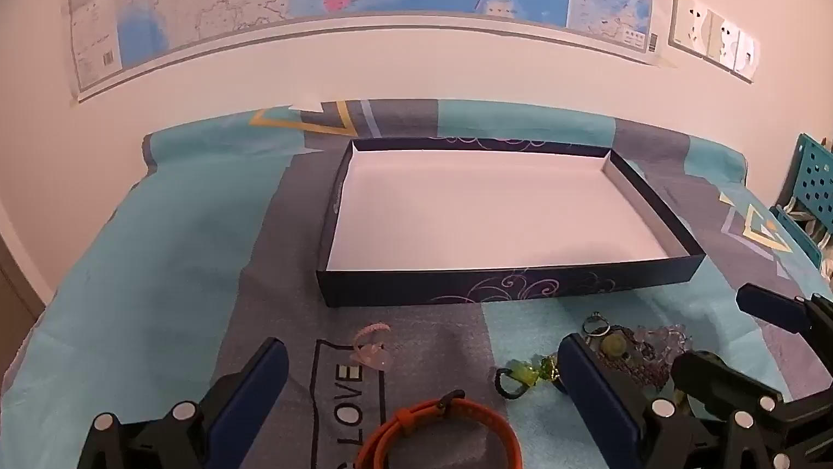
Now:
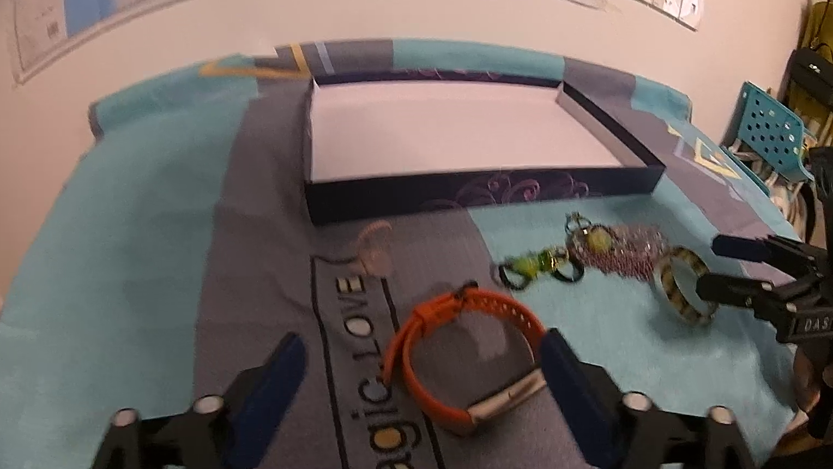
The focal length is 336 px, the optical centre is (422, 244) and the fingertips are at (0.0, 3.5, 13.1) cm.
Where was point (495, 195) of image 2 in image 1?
[510, 292]
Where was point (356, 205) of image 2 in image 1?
[368, 294]
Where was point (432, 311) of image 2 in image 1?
[412, 416]
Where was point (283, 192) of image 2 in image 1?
[304, 268]
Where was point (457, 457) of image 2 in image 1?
out of view
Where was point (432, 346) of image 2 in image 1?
[410, 445]
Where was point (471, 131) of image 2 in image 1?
[504, 210]
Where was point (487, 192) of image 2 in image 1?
[502, 290]
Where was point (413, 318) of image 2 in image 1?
[392, 421]
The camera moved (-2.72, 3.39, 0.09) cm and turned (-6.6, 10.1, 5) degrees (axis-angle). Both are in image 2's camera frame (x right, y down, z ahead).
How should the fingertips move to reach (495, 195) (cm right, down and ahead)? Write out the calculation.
In image 1: (510, 292)
Lens distortion: small
Corrected for the turn = (510, 292) rotated by (6.6, -10.1, -5) degrees = (450, 247)
Parallax in y = 247 - 195 = 52 px
Pixels from centre = 247 - 244 = 3 px
Depth = (focal length * move down - pixels from centre * move ahead) / parallax = (336 * 3.39 - 3 * 0.09) / 52 = (1139.04 - 0.27) / 52 = 1138.77 / 52 = 21.9 cm
Right of the camera ≈ 4.9 cm
Down from the camera ≈ -3.3 cm
From the fingertips = (right, down, depth) - fingertips = (4.9, -3.3, 21.9) - (0.0, 3.5, 13.1) = (4.9, -6.8, 8.8) cm
Between the fingers? no
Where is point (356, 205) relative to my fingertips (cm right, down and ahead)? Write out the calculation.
In image 1: (368, 294)
Lens distortion: small
Corrected for the turn = (368, 294) rotated by (6.6, -10.1, -5) degrees = (309, 264)
Parallax in y = 264 - 205 = 59 px
Pixels from centre = 264 - 244 = 20 px
Depth = (focal length * move down - pixels from centre * move ahead) / parallax = (336 * 3.39 - 20 * 0.09) / 59 = (1139.04 - 1.8) / 59 = 1137.24 / 59 = 19.3 cm
Right of the camera = (x - centre x) * depth / focal length = (356 - 422) * 19.3 / 336 = -3.8 cm
Down from the camera = (y - centre y) * depth / focal length = (205 - 244) * 19.3 / 336 = -2.2 cm
From the fingertips = (right, down, depth) - fingertips = (-3.8, -2.2, 19.3) - (0.0, 3.5, 13.1) = (-3.8, -5.7, 6.2) cm
Between the fingers? no
